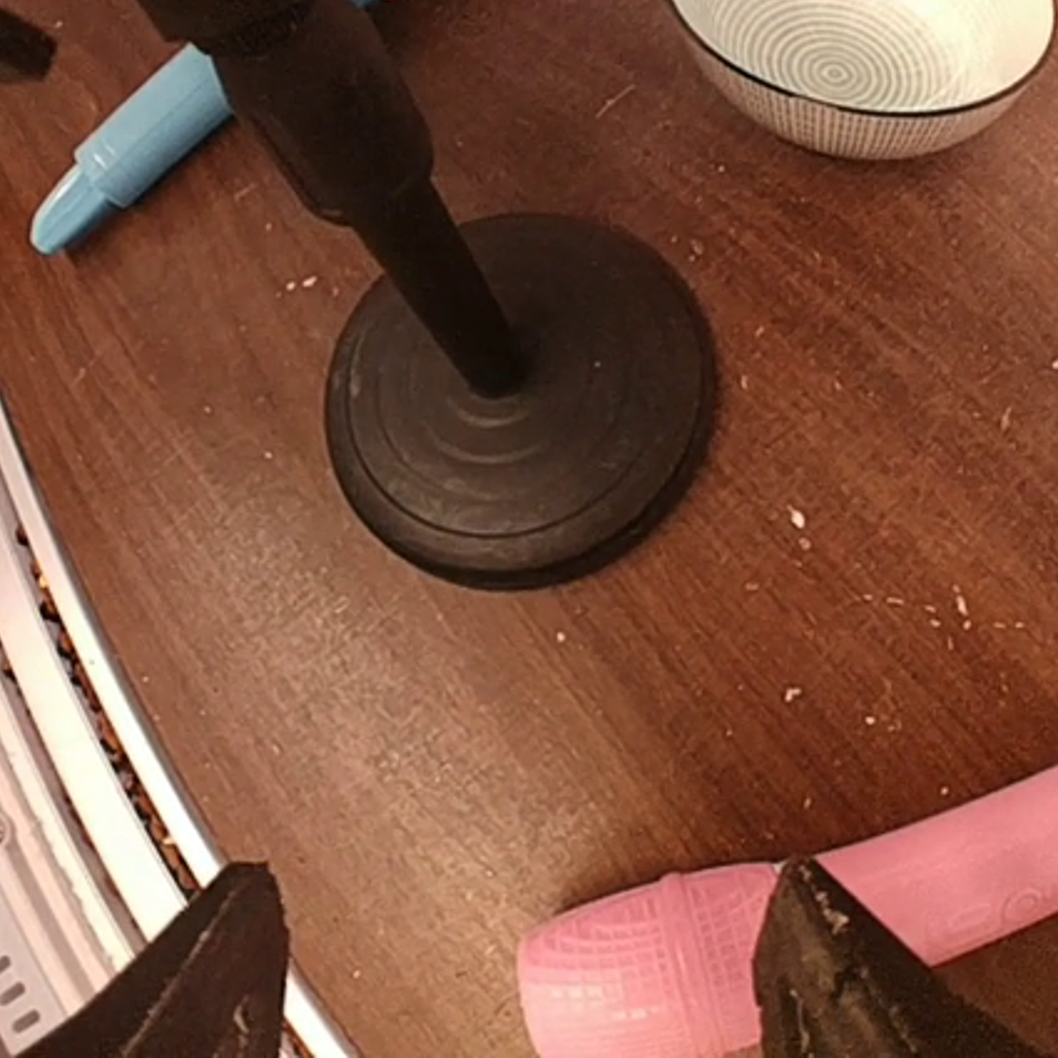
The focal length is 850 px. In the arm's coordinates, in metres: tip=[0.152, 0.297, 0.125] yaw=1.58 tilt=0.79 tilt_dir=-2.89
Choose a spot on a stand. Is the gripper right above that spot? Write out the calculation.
Stand: pixel (519, 399)
Spot straight below the gripper: (628, 824)
Gap right in the image ≈ -0.022 m
Gap up in the image ≈ 0.110 m
Image right, in the arm's axes = (cos(yaw), sin(yaw)) = (cos(1.58), sin(1.58)) = (-0.009, 1.000)
Image up, in the arm's axes = (-sin(yaw), cos(yaw)) = (-1.000, -0.009)
Move = gap right * image right + gap up * image up = -0.022 * (-0.009, 1.000) + 0.110 * (-1.000, -0.009) = (-0.110, -0.023) m
Goal = tip + move = (0.152, 0.297) + (-0.110, -0.023) = (0.042, 0.274) m
Length of the move = sqrt((-0.110)^2 + (-0.023)^2) = 0.112 m
Lined up (within 0.02 m)? 0.112 >= 0.02, so no
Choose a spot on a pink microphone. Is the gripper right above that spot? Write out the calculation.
Pink microphone: pixel (992, 847)
Spot straight below the gripper: (628, 824)
Gap right in the image ≈ 0.084 m
Gap up in the image ≈ -0.011 m
Image right, in the arm's axes = (cos(yaw), sin(yaw)) = (cos(1.58), sin(1.58)) = (-0.009, 1.000)
Image up, in the arm's axes = (-sin(yaw), cos(yaw)) = (-1.000, -0.009)
Move = gap right * image right + gap up * image up = 0.084 * (-0.009, 1.000) + (-0.011) * (-1.000, -0.009) = (0.010, 0.084) m
Goal = tip + move = (0.152, 0.297) + (0.010, 0.084) = (0.162, 0.381) m
Length of the move = sqrt(0.010^2 + 0.084^2) = 0.085 m
Lined up (within 0.02 m)? 0.085 >= 0.02, so no
